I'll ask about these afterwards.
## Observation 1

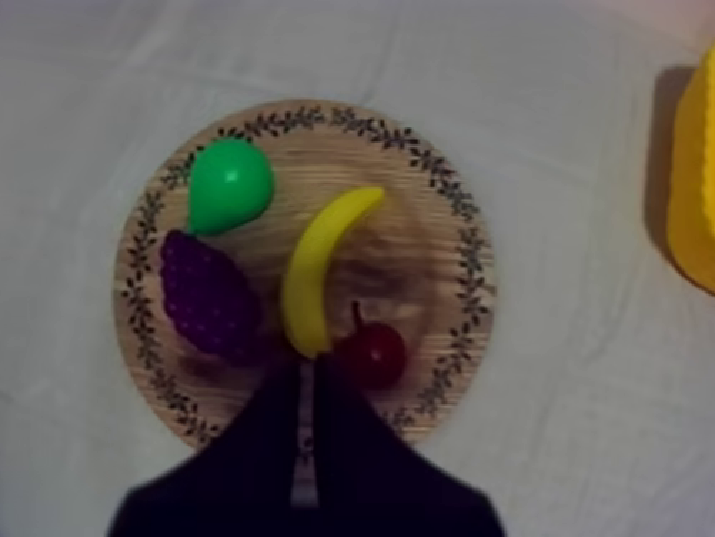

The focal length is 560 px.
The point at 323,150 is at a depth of 45.0 centimeters.
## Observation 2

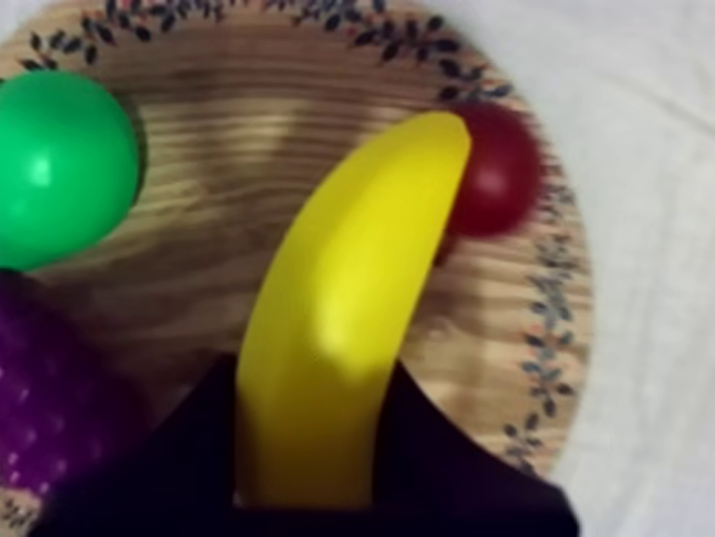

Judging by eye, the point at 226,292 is 21.1 centimeters from the camera.
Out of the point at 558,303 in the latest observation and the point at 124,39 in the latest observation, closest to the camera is the point at 124,39 in the latest observation.
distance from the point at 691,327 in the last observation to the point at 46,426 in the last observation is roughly 28.6 centimeters
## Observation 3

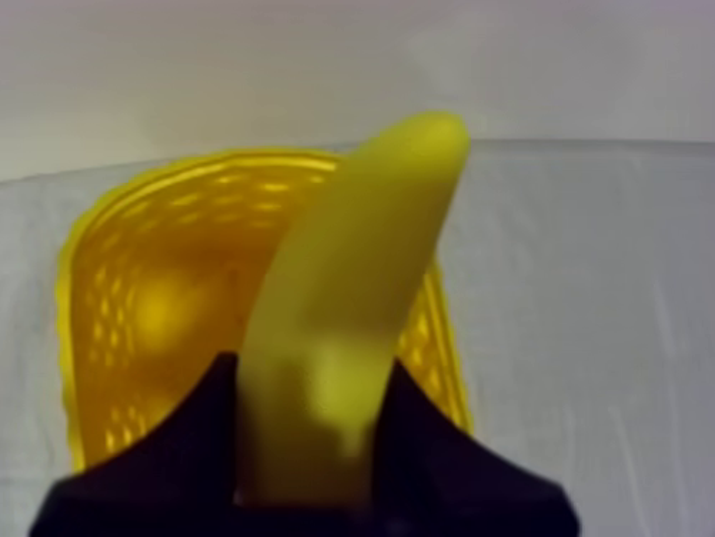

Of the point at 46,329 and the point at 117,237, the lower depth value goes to the point at 117,237.
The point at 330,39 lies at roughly 28.6 centimeters from the camera.
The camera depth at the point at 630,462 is 38.1 centimeters.
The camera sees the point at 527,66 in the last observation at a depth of 34.0 centimeters.
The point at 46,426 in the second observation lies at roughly 16.6 centimeters from the camera.
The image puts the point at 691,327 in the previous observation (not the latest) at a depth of 24.0 centimeters.
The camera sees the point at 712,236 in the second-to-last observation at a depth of 23.5 centimeters.
